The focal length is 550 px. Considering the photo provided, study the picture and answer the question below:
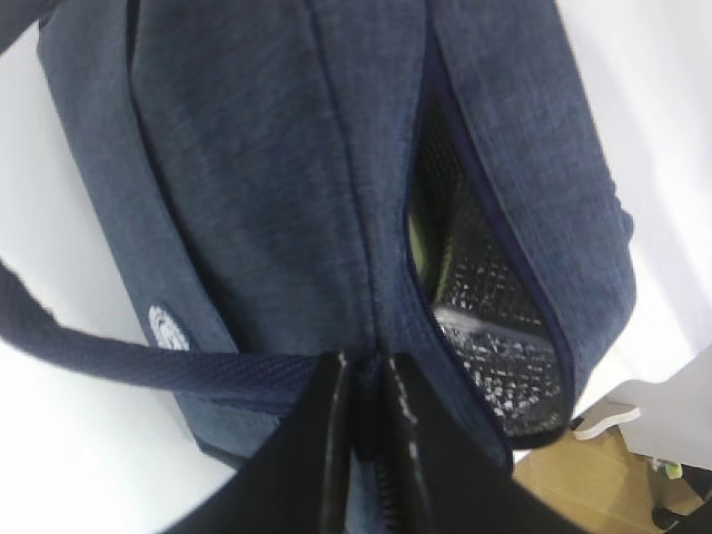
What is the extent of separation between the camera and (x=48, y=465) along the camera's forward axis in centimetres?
25.4

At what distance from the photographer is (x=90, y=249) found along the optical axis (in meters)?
0.27

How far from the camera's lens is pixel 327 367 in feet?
0.35

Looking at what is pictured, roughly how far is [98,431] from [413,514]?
24.6cm

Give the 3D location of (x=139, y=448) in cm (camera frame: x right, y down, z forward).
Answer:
(-10.8, 9.9, 27.3)

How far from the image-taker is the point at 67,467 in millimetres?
258

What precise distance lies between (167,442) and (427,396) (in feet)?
0.74

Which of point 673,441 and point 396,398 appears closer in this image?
point 396,398

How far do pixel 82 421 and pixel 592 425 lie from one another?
3.396ft

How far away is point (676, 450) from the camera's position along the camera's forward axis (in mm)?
1019

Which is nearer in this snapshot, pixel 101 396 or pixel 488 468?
pixel 488 468

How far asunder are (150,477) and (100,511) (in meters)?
0.03

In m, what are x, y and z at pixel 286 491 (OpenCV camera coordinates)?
(-0.009, 0.031, 0.070)

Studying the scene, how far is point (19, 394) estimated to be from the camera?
0.25 meters

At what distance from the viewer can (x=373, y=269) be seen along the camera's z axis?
11.2cm

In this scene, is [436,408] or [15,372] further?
[15,372]

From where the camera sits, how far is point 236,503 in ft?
0.22

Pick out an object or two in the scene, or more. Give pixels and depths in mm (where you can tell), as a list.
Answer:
- zipper [363, 384]: 106 mm
- table [679, 267]
